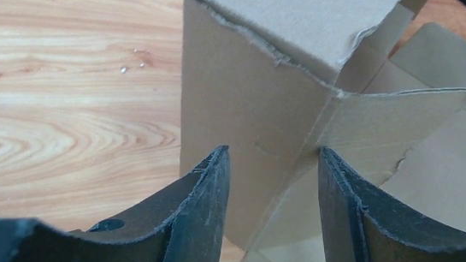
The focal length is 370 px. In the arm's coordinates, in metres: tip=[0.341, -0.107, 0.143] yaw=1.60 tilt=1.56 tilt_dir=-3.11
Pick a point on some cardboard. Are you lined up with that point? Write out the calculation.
Cardboard: pixel (297, 18)
Spot straight below the gripper: (272, 154)
Offset right in the picture ≈ -0.001 m
Offset up in the picture ≈ 0.023 m
Picture right, in the arm's axes = (cos(yaw), sin(yaw)) = (cos(1.60), sin(1.60)) = (-0.029, 1.000)
Picture up, in the arm's axes = (-sin(yaw), cos(yaw)) = (-1.000, -0.029)
Move = offset right · picture right + offset up · picture up = -0.001 · (-0.029, 1.000) + 0.023 · (-1.000, -0.029) = (-0.023, -0.002) m
Goal = tip + move = (0.341, -0.107) + (-0.023, -0.002) = (0.318, -0.109) m
Distance to move = √((-0.023)² + (-0.002)²) = 0.023 m
Lined up (within 0.02 m)? 0.023 ≥ 0.02, so no
